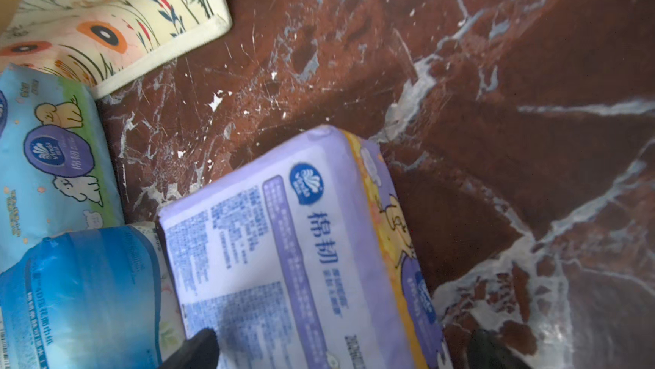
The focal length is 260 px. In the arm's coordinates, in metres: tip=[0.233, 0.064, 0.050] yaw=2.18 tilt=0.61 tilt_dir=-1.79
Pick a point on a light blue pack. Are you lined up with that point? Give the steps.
Light blue pack: pixel (52, 193)
Going straight down, the gripper lands at: (341, 339)
Offset right in the image ≈ -0.234 m
Offset up in the image ≈ 0.047 m
Image right, in the arm's axes = (cos(yaw), sin(yaw)) = (cos(2.18), sin(2.18)) = (-0.572, 0.820)
Image up, in the arm's axes = (-sin(yaw), cos(yaw)) = (-0.820, -0.572)
Move = offset right × image right + offset up × image up = -0.234 × (-0.572, 0.820) + 0.047 × (-0.820, -0.572) = (0.095, -0.219) m
Goal = tip + move = (0.233, 0.064) + (0.095, -0.219) = (0.328, -0.155) m
Distance to move = √(0.095² + (-0.219)²) = 0.239 m
Lined up (within 0.02 m)? 0.239 ≥ 0.02, so no
